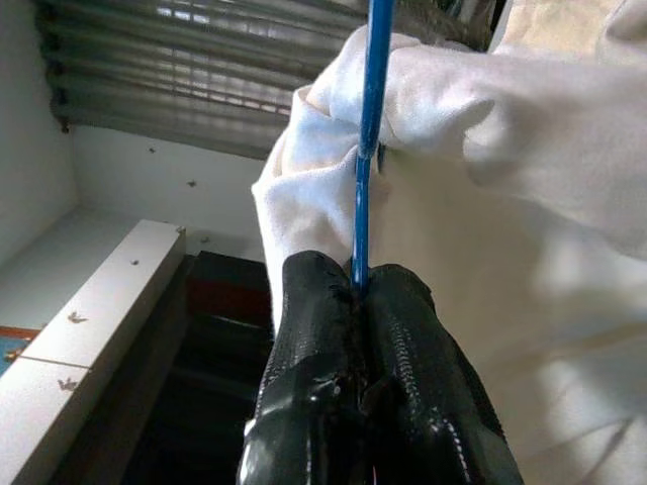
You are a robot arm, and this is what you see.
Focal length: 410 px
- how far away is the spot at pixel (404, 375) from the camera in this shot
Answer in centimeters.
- It's about 6.1 cm away.
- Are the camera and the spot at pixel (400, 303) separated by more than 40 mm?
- Yep.
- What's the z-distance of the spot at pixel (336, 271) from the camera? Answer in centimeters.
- Estimated at 8.6 cm.
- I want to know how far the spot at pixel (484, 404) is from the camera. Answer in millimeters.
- It's about 60 mm away.
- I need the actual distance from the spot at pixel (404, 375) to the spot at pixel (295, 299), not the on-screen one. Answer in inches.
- I'd say 1.0 in.
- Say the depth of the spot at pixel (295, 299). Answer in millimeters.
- It's 77 mm away.
